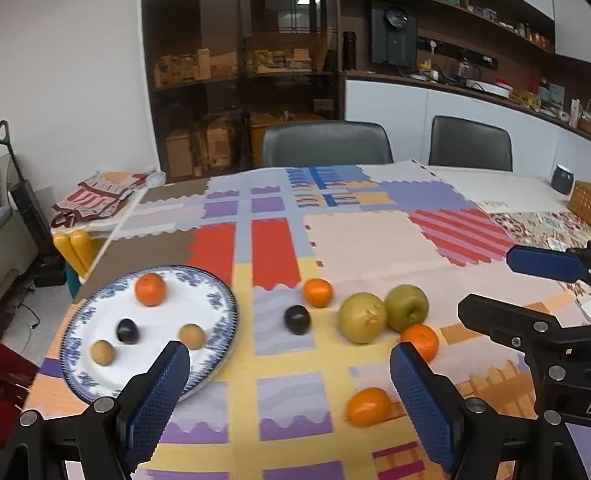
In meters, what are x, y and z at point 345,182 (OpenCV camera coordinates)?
(0.112, -0.130, 0.656)

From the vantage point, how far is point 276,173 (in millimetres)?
712

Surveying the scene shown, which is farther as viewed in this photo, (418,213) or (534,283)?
(418,213)

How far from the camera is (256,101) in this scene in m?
1.346

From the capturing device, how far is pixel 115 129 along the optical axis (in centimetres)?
137.8

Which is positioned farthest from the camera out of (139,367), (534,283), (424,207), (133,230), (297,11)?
(297,11)

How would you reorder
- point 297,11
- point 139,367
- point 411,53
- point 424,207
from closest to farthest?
point 139,367, point 424,207, point 297,11, point 411,53

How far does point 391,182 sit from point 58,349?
702 millimetres

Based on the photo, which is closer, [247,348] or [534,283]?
[247,348]

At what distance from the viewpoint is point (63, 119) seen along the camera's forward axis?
124.8cm

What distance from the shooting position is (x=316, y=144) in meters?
0.777

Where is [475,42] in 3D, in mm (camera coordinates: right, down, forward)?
(1168, -1326, 1354)

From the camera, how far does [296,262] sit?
0.400 m

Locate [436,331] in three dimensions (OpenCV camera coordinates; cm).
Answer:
(15.5, 9.8, 28.8)

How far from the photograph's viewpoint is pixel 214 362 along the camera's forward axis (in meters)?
0.246

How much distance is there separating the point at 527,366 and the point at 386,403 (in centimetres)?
18.8

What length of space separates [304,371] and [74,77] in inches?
73.78

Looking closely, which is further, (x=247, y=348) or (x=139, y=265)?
(x=139, y=265)

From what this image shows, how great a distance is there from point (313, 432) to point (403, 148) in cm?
132.1

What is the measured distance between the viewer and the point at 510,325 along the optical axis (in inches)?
3.77

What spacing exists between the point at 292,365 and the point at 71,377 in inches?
9.16

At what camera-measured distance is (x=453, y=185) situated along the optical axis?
0.666 meters

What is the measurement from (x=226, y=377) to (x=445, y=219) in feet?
1.521
